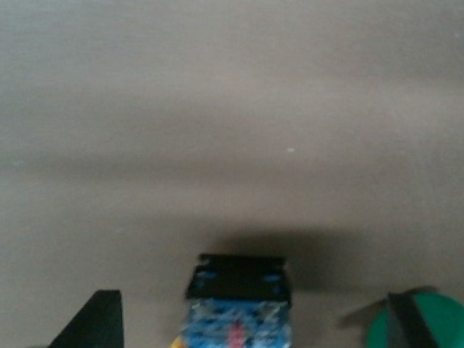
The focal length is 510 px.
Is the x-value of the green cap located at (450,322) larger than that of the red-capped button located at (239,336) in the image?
yes
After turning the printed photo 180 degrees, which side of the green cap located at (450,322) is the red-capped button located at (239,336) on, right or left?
right
